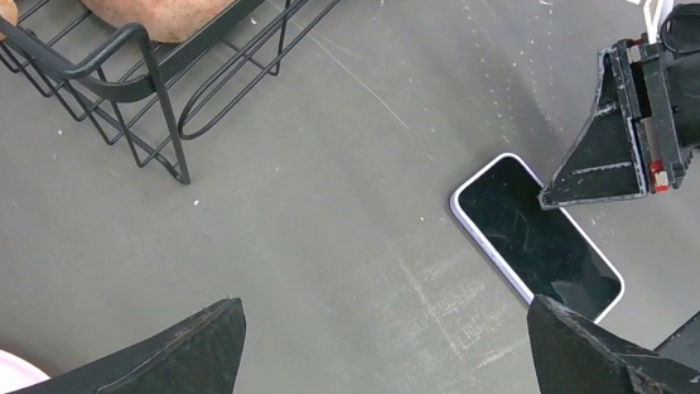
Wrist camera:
Q: Measured against the phone, does the pink plate at 0,373 sit left or right in the frame?
A: left
Q: What vertical direction in the picture is the pink plate at 0,373 from the phone, up or down?
A: down
